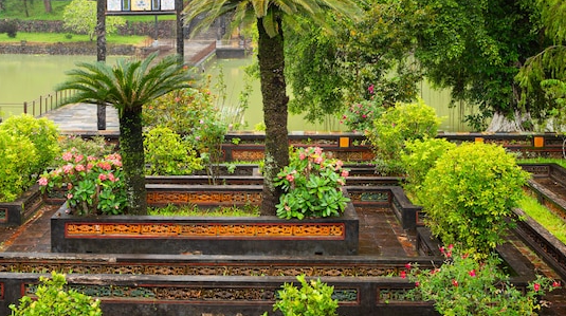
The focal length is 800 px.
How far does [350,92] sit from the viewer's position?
61.3 feet

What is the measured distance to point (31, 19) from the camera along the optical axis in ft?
174

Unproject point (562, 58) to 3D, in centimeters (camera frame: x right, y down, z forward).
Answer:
(631, -229, 1919)

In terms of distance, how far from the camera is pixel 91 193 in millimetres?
10749

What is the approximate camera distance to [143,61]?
1132 cm

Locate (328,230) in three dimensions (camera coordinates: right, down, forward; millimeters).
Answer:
(574, 940, 10684)

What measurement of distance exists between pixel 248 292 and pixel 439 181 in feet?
9.46

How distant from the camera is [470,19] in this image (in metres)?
19.2

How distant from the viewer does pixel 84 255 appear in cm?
969

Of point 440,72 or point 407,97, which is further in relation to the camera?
point 440,72

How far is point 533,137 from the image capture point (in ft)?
57.5

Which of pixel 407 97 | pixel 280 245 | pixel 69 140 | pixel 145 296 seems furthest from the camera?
pixel 407 97

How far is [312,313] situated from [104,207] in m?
4.93

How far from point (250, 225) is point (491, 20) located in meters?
12.2

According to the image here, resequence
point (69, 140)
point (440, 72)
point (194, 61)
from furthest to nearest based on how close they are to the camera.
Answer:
point (194, 61), point (440, 72), point (69, 140)

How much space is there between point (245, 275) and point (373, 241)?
292cm

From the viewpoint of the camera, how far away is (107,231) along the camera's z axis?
10.7 meters

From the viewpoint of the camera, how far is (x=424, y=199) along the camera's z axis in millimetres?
10757

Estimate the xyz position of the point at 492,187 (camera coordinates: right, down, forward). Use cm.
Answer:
(242, 33, 981)

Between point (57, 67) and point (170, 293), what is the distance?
122 feet

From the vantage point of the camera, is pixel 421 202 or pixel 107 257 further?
pixel 421 202

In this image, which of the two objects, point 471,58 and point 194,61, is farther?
point 194,61

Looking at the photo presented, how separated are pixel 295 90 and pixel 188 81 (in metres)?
9.33
